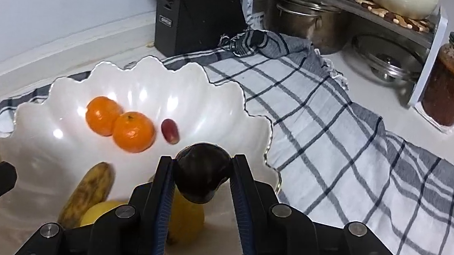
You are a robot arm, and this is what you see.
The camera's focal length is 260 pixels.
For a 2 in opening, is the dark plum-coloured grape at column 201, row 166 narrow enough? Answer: yes
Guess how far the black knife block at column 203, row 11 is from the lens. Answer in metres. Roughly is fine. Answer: Estimated at 0.41 m.
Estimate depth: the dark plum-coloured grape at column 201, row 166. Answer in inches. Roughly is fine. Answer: Roughly 4 in from the viewpoint.
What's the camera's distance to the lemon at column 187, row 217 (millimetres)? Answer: 182 mm, roughly.
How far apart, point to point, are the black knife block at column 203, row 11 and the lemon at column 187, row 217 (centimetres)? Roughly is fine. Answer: Somewhere around 33 cm.
